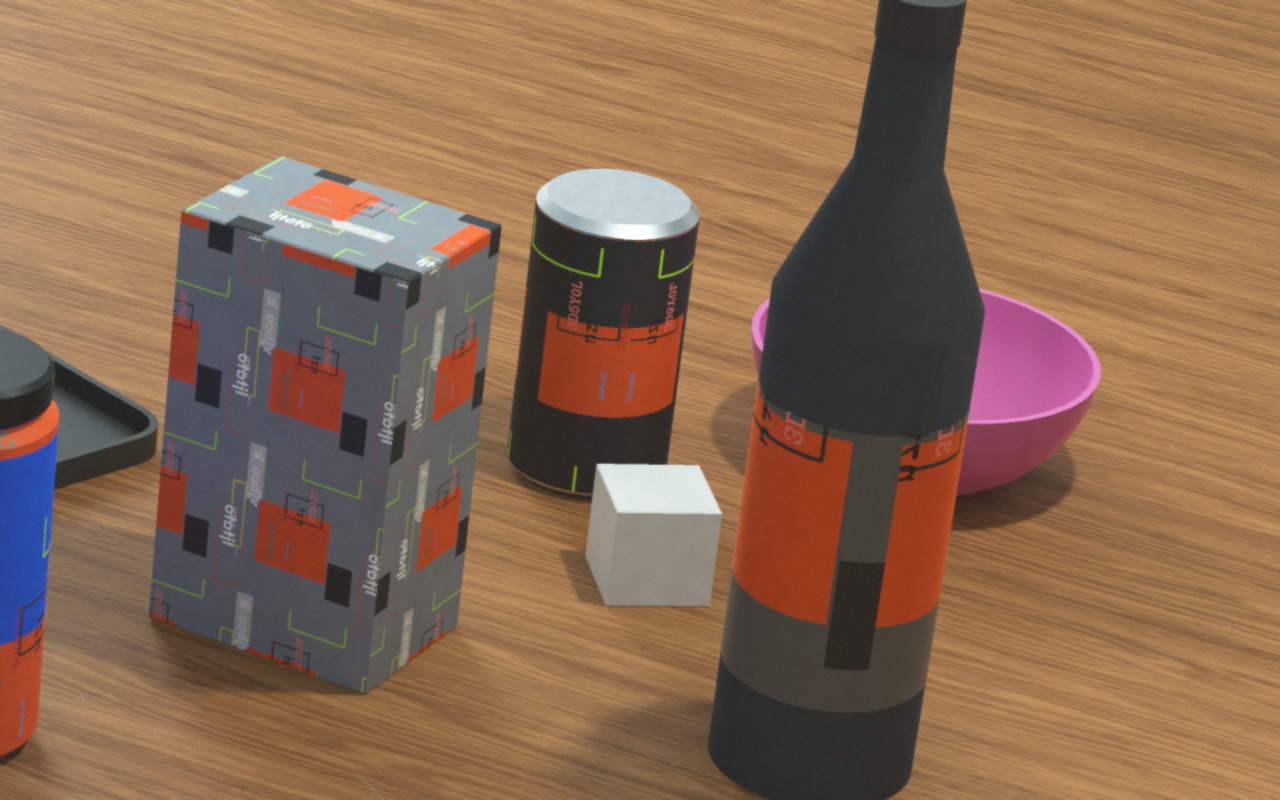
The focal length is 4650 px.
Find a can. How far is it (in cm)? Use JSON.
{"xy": [601, 327], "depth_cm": 185.3}
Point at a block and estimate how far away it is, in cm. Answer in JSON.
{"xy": [653, 535], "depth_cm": 179.7}
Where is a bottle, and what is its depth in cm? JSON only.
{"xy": [855, 450], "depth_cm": 162.2}
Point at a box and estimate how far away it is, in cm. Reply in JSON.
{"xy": [322, 420], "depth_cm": 168.7}
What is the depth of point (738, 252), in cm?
214.4
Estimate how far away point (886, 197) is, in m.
1.603
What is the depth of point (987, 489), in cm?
194.3
